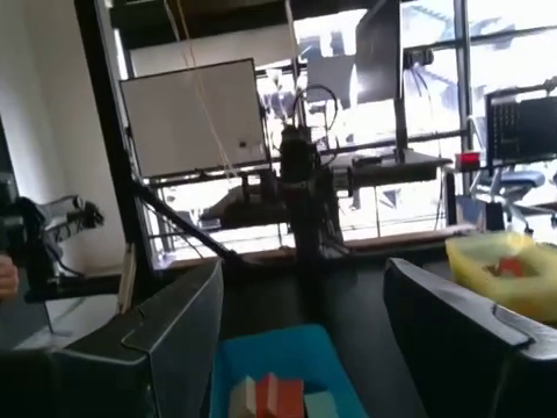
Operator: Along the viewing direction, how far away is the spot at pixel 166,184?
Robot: approx. 3.383 metres
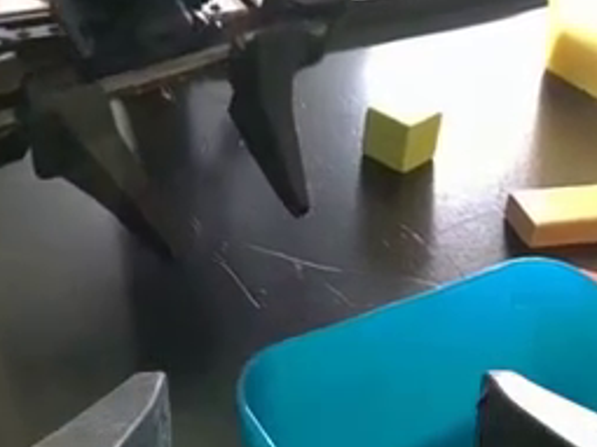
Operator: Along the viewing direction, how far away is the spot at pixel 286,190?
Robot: approx. 0.320 metres
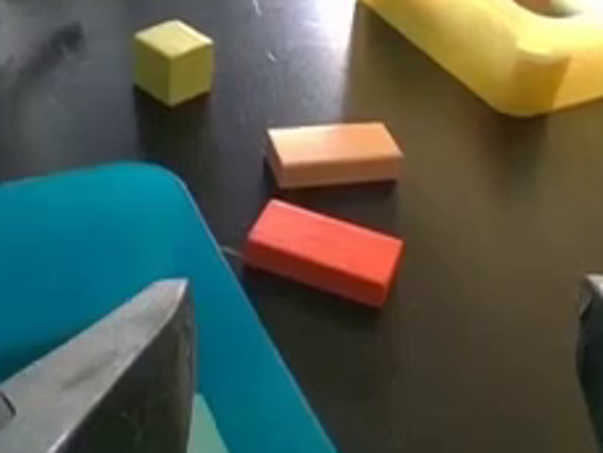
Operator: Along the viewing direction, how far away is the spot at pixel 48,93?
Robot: approx. 0.438 metres
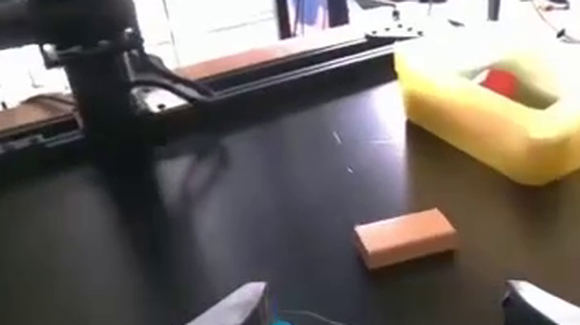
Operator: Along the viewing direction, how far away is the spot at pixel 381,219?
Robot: approx. 0.382 metres
